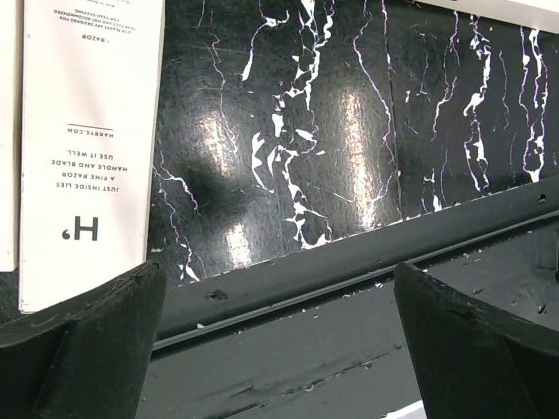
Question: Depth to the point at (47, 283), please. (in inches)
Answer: roughly 7.6 in

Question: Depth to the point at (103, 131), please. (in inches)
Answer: roughly 7.4 in

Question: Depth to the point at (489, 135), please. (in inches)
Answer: roughly 12.1 in

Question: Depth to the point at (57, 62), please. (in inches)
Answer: roughly 7.0 in

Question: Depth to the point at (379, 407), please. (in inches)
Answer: roughly 12.3 in

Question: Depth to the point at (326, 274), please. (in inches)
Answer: roughly 11.4 in

